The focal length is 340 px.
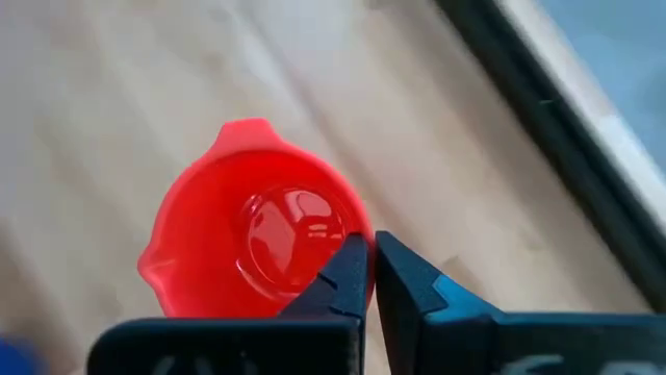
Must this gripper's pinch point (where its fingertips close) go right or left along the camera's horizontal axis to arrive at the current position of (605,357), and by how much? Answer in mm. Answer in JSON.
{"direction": "right", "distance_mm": 18}

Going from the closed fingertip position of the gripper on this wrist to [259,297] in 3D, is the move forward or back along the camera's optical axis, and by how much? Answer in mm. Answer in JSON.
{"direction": "forward", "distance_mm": 23}

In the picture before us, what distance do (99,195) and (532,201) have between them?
277mm

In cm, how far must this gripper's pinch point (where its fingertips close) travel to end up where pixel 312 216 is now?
3.5

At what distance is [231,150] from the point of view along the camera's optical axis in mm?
113

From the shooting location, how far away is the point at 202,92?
0.712 ft

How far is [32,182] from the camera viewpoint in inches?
9.28

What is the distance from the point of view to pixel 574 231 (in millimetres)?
189

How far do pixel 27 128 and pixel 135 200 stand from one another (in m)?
0.098

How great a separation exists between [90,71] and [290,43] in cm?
14.2

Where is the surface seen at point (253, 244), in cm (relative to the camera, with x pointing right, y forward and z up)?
(-3.5, 13.8, -2.3)

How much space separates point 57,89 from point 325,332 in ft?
0.948

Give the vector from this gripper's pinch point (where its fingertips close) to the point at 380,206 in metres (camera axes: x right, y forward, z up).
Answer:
(0.014, 0.094, 0.007)

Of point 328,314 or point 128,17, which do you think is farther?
point 128,17

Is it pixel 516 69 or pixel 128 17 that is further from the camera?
pixel 128 17

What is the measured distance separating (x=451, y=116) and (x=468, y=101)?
1.3cm

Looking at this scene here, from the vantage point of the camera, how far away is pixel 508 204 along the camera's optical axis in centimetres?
19.3

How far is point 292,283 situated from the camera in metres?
0.134

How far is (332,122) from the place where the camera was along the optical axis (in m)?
0.206

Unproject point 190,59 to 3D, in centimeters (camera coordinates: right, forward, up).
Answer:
(-9.7, 21.8, 8.3)

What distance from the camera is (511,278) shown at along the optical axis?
194 millimetres

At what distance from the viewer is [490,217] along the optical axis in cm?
19.5

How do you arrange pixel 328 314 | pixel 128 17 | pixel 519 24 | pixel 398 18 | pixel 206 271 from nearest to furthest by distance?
1. pixel 328 314
2. pixel 206 271
3. pixel 519 24
4. pixel 398 18
5. pixel 128 17

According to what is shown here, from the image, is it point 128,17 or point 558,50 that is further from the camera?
point 128,17

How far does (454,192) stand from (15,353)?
30.6cm

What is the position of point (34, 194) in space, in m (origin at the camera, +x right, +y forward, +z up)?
(-0.216, 0.236, -0.005)

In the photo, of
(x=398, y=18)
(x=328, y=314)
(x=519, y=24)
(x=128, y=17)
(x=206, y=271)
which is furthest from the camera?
(x=128, y=17)
